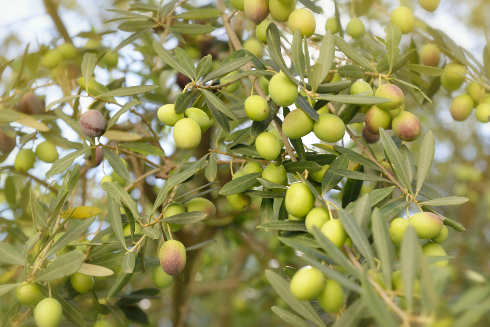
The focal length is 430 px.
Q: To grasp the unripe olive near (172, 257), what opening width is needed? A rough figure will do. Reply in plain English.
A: It measures about 2 cm.
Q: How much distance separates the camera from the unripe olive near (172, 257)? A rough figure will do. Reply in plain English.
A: The unripe olive near (172, 257) sits about 29 cm away.
